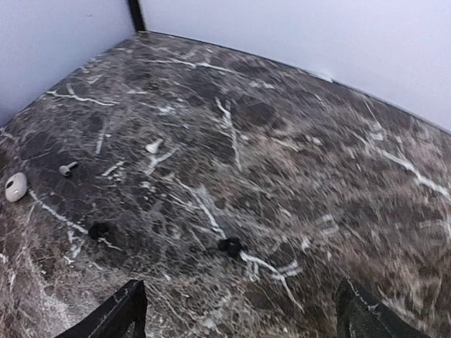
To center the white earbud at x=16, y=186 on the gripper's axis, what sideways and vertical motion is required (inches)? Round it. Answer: left 15 in; down 4 in
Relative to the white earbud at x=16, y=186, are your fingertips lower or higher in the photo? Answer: lower
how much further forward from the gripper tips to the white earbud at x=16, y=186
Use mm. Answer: 220 mm
